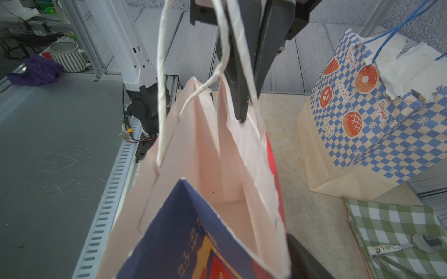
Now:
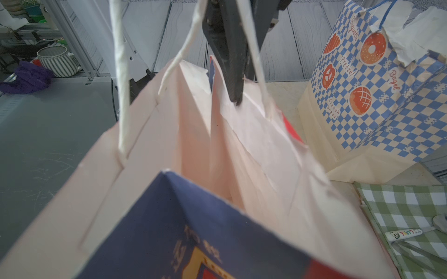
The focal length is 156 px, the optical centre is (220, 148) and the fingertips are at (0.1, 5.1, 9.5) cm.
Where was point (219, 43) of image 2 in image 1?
[229, 66]
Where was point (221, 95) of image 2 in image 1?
[228, 110]
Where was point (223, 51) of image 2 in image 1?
[232, 74]
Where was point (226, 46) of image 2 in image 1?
[235, 69]
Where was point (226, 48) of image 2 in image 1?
[235, 70]
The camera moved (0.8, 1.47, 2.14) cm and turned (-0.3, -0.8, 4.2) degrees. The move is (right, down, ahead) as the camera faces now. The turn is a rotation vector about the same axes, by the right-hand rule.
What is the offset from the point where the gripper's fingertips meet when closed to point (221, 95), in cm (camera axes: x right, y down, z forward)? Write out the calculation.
Match in image 1: (228, 110)
Lens distortion: small, but non-square pixels can throw off triangulation
Depth ≈ 15.5 cm
Right of the camera ≈ 0.0 cm
Down from the camera ≈ -4.9 cm
Offset = (right, down, depth) - fingertips = (0.0, -4.9, 15.5) - (0.1, 5.1, 9.5) = (-0.1, -10.0, 6.0) cm
Between the fingers? no
